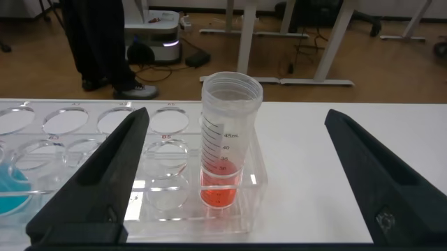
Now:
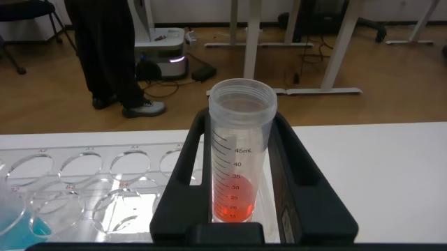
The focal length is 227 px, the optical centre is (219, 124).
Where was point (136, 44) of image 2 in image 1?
[128, 26]
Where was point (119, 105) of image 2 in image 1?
[109, 88]
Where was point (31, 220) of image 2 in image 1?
[10, 168]
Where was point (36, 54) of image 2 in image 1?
[22, 31]
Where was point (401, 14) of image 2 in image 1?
[397, 10]
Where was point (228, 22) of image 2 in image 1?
[224, 9]
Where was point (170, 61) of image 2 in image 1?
[163, 44]
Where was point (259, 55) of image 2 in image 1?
[254, 44]
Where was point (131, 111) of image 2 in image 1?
[122, 94]
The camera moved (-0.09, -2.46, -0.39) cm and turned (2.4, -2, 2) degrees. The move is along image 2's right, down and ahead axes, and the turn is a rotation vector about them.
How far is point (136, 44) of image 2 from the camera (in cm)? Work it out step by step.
Same point in image 1: (128, 26)
Lens distortion: small
With the camera's turn undone = (128, 26) rotated by (-2.4, 2, -2) degrees = (135, 41)
Parallax in y = 41 - 44 = -3 px, too small to triangulate
Estimated depth ≈ 165.1 cm
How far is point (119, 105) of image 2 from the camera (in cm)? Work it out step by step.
Same point in image 1: (109, 88)
Lens distortion: small
With the camera's turn undone = (109, 88) rotated by (-2.4, 2, -2) degrees = (118, 102)
Parallax in y = 102 - 105 = -3 px, too small to triangulate
Estimated depth ≈ 155.6 cm
